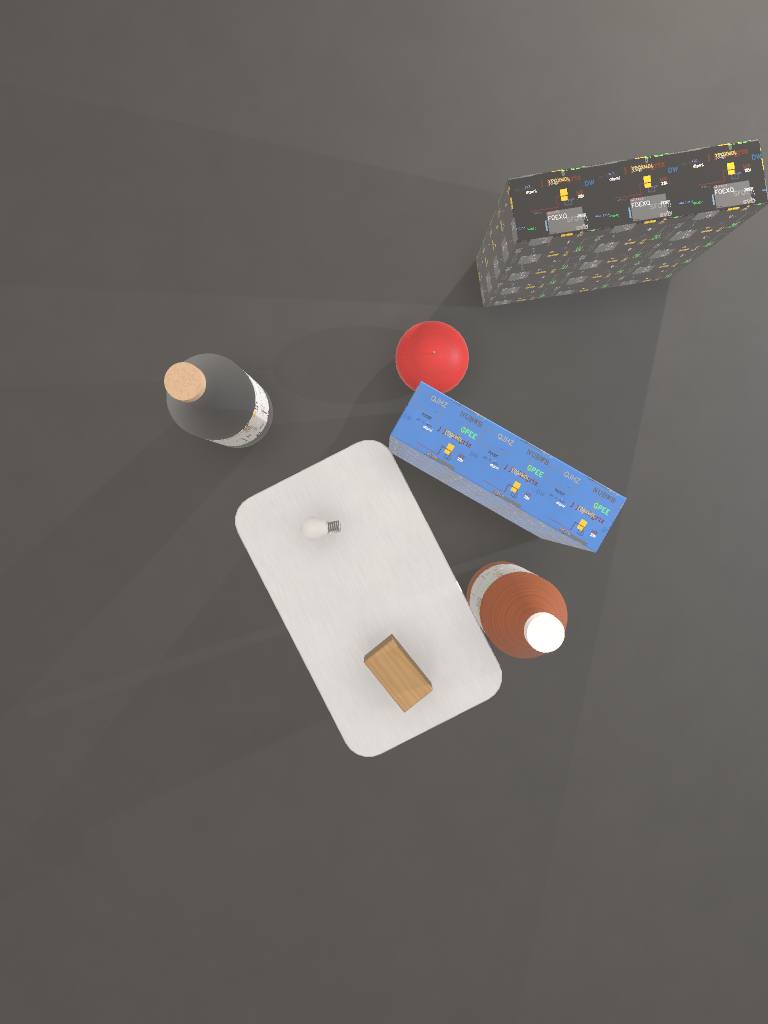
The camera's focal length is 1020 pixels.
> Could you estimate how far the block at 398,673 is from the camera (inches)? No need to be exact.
Roughly 35 inches.
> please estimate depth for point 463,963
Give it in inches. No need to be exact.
Roughly 44 inches.
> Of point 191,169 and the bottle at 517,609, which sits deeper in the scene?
Point 191,169.
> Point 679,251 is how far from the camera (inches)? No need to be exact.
Roughly 38 inches.
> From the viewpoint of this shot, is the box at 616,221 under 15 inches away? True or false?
False.
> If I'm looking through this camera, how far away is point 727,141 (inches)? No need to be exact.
Roughly 43 inches.
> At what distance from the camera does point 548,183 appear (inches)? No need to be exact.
Roughly 32 inches.
